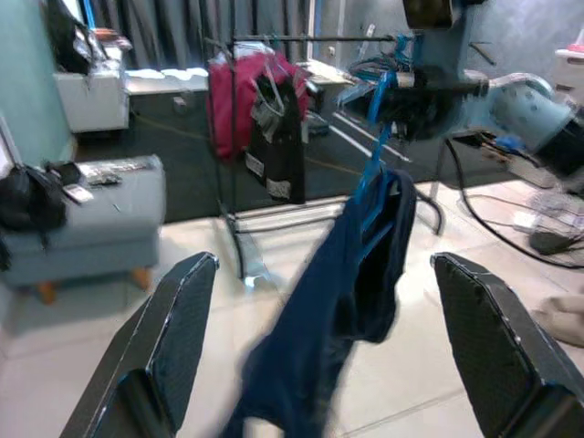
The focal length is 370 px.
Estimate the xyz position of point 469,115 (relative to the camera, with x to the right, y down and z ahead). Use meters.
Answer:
(0.159, -0.094, 0.341)

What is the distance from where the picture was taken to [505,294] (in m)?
0.083

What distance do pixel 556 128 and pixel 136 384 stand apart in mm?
423

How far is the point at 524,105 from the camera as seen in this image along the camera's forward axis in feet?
1.194

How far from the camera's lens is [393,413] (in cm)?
101.7

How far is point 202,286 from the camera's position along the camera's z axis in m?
0.097

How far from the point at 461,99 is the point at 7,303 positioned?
4.373ft

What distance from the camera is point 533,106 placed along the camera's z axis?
0.361 m

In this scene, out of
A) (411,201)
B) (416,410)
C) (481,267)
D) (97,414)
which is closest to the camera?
(97,414)

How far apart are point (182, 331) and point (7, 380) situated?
1.251 metres

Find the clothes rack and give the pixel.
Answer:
(310,38)

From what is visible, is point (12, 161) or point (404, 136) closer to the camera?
point (404, 136)

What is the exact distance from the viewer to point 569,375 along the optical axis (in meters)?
0.065

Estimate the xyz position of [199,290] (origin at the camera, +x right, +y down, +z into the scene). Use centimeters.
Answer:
(-2.5, 1.9, 9.4)

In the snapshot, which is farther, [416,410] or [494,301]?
[416,410]

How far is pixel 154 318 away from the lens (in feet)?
0.250

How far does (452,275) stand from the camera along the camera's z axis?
0.100 metres

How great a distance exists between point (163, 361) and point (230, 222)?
1.411 metres
